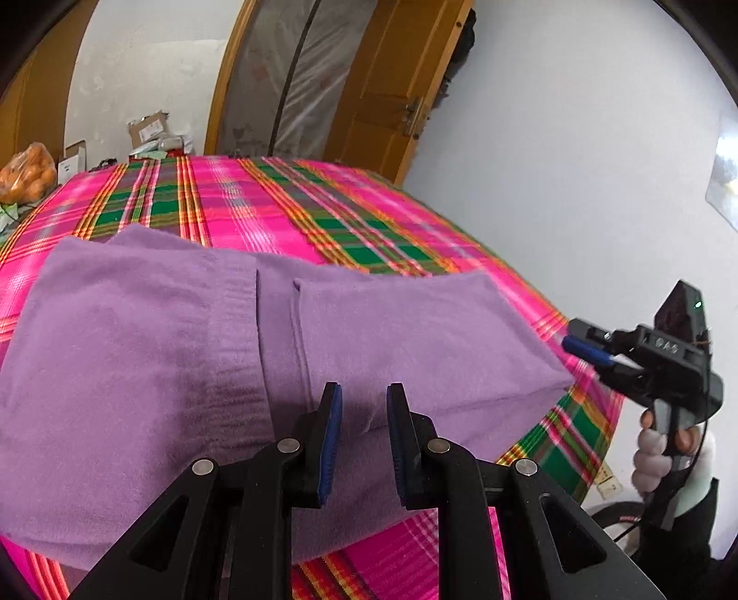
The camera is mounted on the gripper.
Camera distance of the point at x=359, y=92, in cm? approximately 129.5cm
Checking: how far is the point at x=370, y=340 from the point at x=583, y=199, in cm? approximately 96.4cm
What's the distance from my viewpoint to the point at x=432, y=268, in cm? approximately 32.1cm
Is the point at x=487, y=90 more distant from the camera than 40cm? yes
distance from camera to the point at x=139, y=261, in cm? approximately 13.9cm
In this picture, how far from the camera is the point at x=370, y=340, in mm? approximately 170mm
